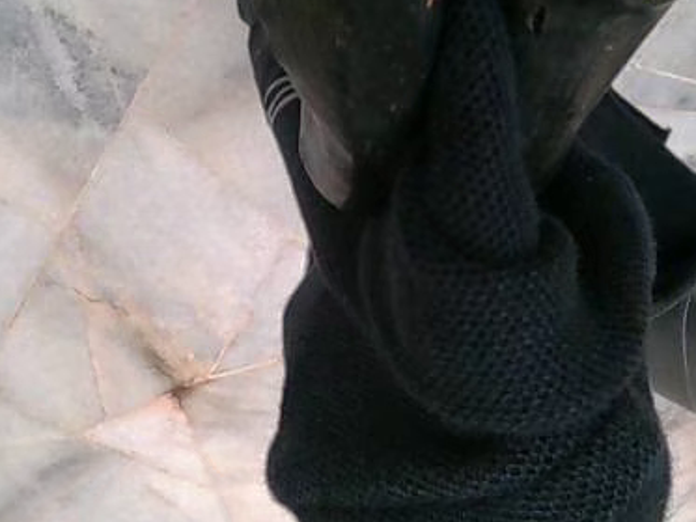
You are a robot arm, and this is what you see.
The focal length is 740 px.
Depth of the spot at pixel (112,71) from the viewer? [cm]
78.9
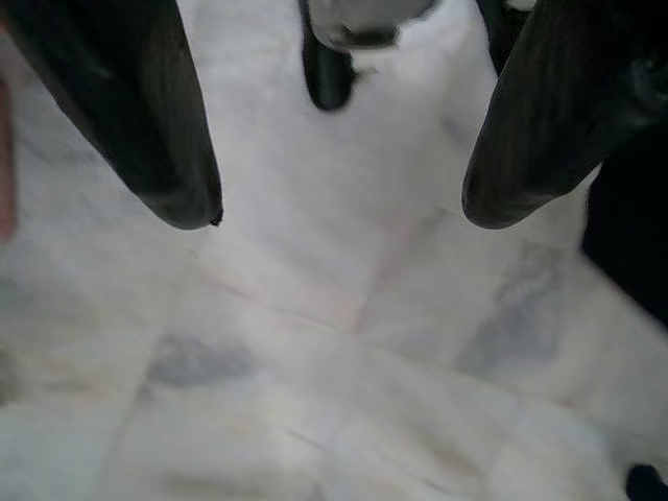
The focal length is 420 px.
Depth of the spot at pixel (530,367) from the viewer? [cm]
74.8
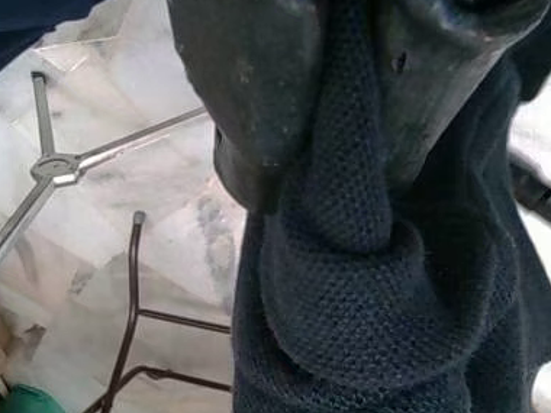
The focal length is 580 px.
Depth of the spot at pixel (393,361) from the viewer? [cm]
6.3
